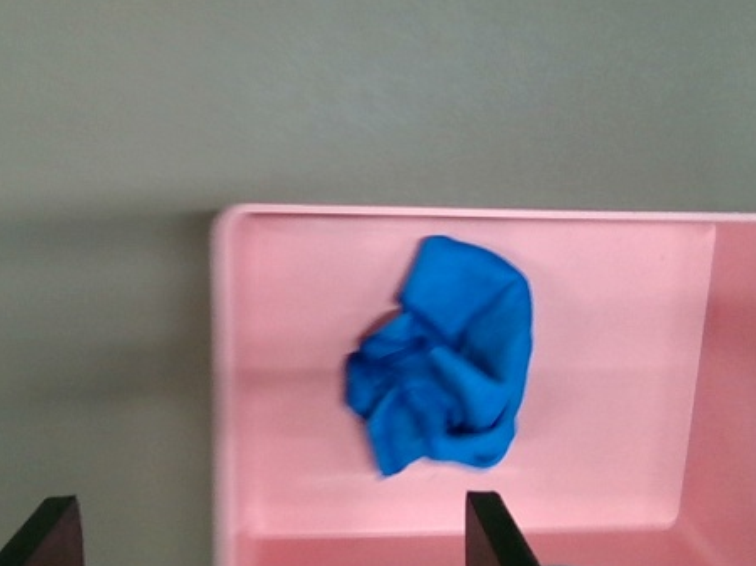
Would tapping the pink bin at x=666, y=471 from the left move it closer to the middle of the image? No
Where would the pink bin at x=666, y=471 land, top or bottom, once the image is given a quarter-turn counterclockwise? Top
